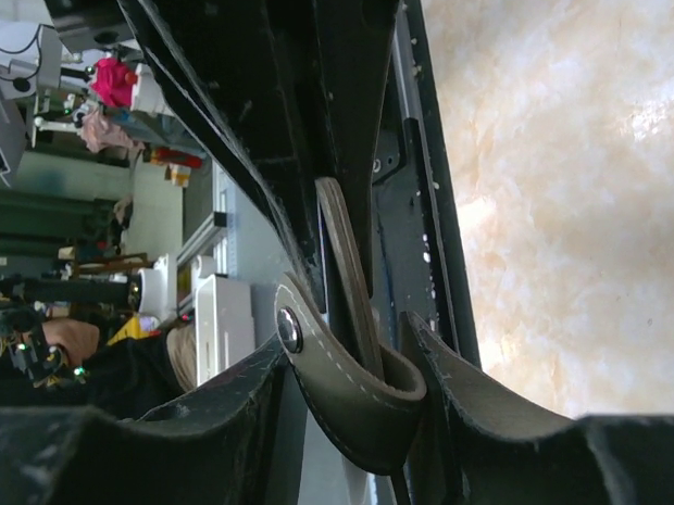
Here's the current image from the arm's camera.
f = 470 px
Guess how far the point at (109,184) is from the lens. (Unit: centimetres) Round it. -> It's 528 cm away.
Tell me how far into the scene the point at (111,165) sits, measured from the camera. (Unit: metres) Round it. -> About 5.27 m from the camera.
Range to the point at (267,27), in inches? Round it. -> It's 3 in away.
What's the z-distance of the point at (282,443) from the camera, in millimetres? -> 94 mm from the camera.
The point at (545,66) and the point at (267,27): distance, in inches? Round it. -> Looks like 13 in.
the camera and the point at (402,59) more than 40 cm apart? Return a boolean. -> true
